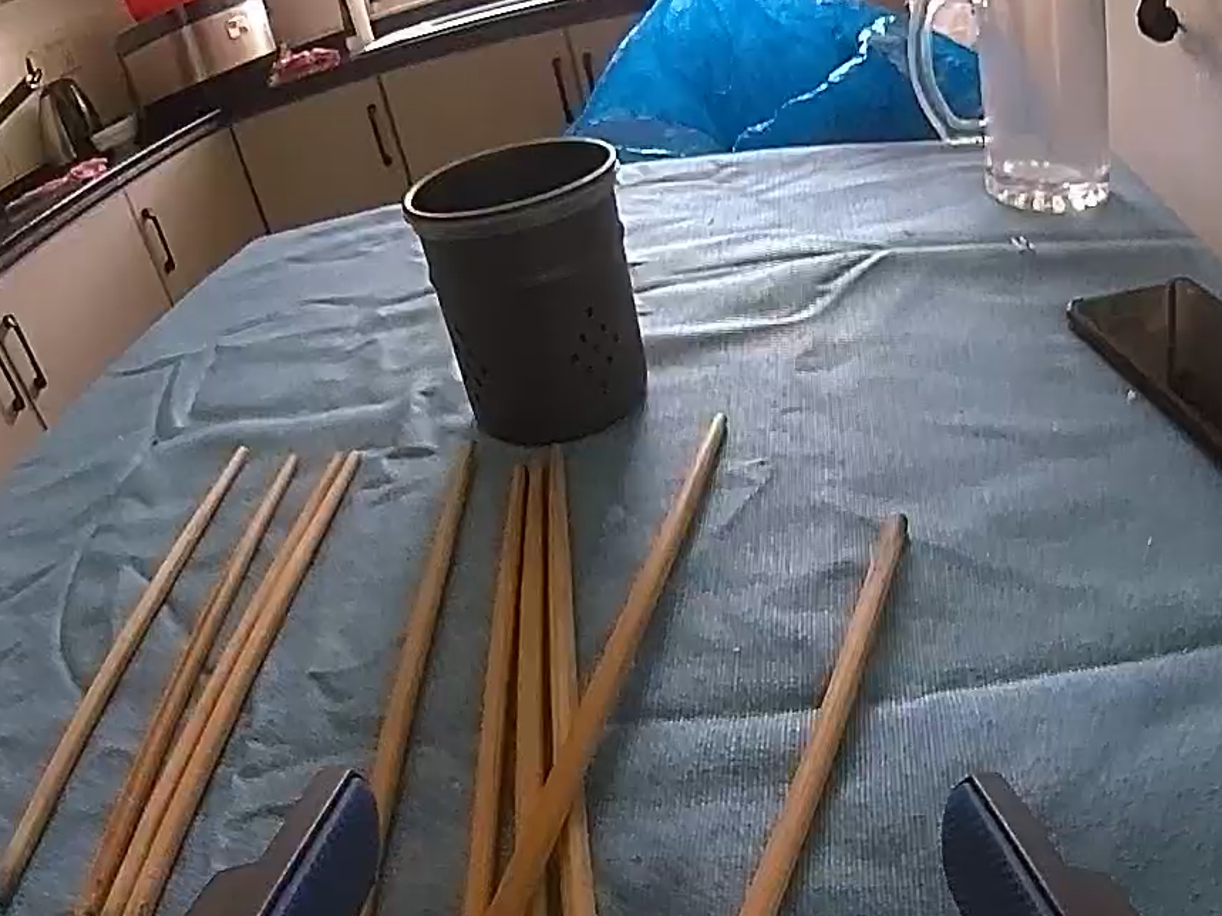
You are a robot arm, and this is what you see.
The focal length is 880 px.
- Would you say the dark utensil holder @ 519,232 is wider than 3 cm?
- Yes.
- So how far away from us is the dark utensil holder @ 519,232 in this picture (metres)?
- Its depth is about 0.279 m.
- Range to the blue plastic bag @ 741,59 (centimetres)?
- Around 78.1 cm.
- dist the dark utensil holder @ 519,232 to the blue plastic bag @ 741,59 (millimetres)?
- Estimated: 646 mm.
